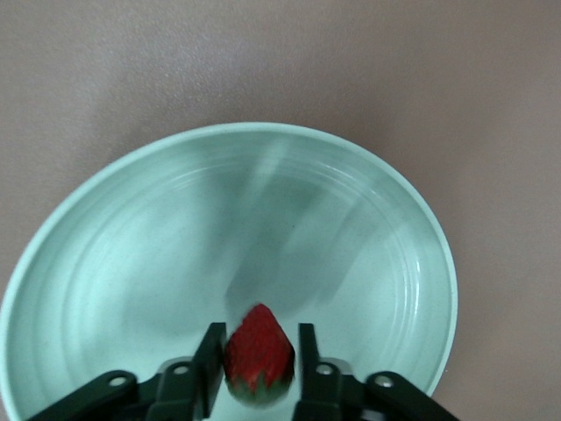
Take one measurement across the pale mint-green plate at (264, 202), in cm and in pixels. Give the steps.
Real span: about 18.3 cm
Edges: (14, 271), (454, 271)
Span in pixels = 454 - 14 = 440 px
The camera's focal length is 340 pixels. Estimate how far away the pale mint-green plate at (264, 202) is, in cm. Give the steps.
Depth = focal length * real span / span in pixels = 340 * 18.3 / 440 = 14.1 cm
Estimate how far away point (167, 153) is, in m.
0.127
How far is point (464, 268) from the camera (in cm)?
19.5
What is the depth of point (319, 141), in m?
0.138
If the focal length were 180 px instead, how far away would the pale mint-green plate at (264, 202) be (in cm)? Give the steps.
Depth = focal length * real span / span in pixels = 180 * 18.3 / 440 = 7.5 cm
